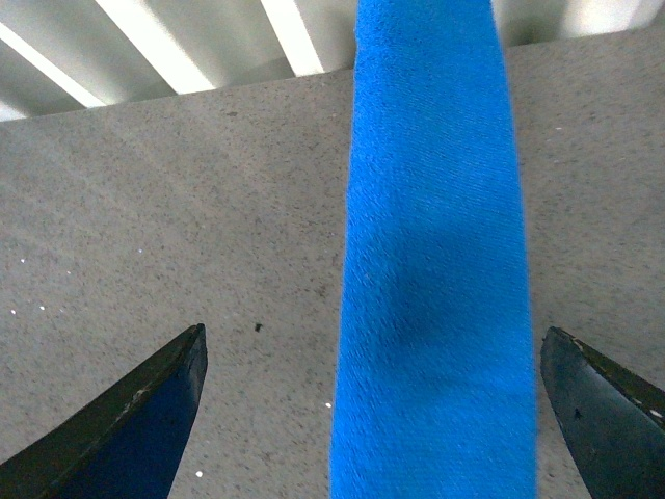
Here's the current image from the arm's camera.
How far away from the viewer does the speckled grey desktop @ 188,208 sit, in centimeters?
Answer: about 44.3 cm
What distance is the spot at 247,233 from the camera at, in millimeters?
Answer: about 410 mm
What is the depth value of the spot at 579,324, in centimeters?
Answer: about 30.5 cm
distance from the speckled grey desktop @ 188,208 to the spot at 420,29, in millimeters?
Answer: about 297 mm
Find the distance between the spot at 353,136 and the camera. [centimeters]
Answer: about 23.2 cm
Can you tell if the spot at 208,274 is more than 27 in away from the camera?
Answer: no
